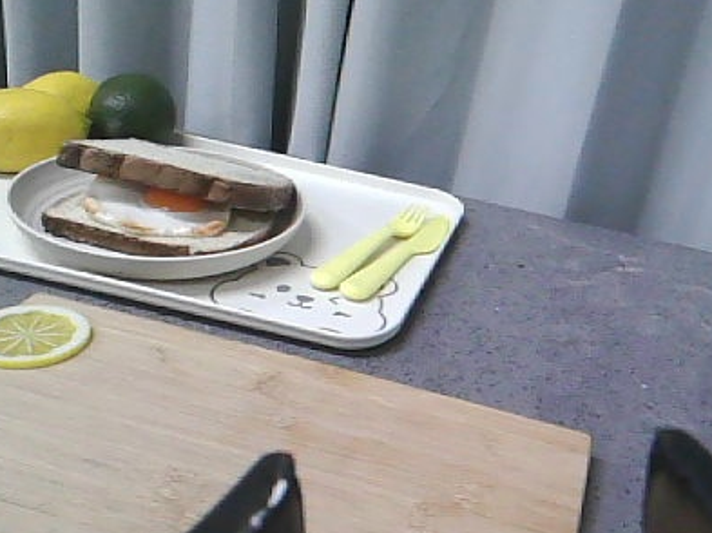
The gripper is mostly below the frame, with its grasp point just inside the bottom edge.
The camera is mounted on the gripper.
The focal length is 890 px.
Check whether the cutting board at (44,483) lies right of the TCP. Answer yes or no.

no

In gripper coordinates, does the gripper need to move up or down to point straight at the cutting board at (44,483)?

down

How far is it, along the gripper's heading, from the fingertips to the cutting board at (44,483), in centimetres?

22.7

